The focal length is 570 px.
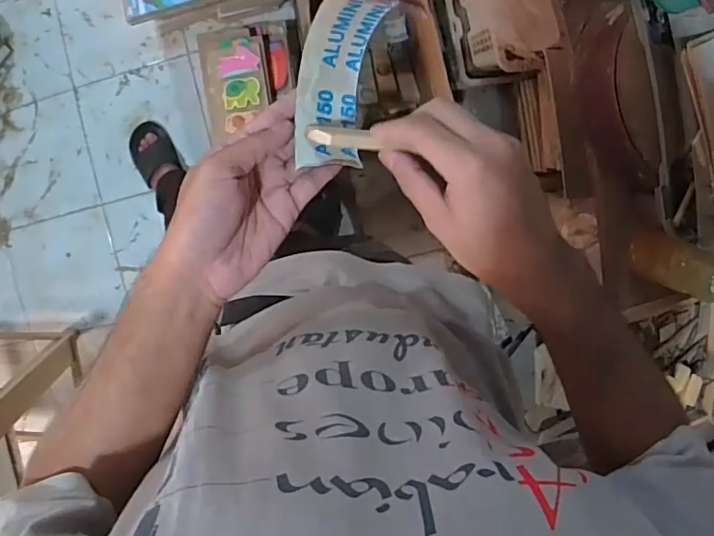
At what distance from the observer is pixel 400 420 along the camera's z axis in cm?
30.8

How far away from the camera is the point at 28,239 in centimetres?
122.3

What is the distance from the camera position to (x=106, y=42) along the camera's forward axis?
117.6 cm

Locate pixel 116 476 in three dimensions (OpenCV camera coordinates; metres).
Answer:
(-0.151, 0.140, 0.328)

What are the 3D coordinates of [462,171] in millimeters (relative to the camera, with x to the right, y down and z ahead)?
(57, -49, 292)

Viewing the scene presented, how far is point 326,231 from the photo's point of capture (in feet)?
4.10

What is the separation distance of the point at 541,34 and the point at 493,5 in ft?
0.29

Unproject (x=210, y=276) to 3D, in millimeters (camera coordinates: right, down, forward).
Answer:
(-89, 5, 339)

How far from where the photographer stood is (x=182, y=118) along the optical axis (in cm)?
122.8

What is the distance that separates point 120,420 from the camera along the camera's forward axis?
332mm

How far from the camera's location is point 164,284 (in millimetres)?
327

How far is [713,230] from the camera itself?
46.0 centimetres

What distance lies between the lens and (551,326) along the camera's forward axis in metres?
0.34
